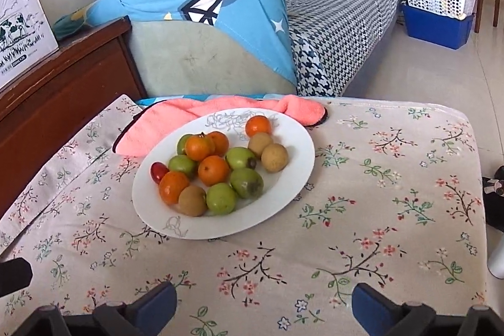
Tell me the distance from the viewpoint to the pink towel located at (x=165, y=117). 41.9 cm.
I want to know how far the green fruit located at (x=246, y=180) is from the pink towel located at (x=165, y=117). They're about 21.5 cm apart.
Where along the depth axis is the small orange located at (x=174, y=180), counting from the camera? About 30.2 cm from the camera.
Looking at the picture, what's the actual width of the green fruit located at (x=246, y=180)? roughly 3.2 cm
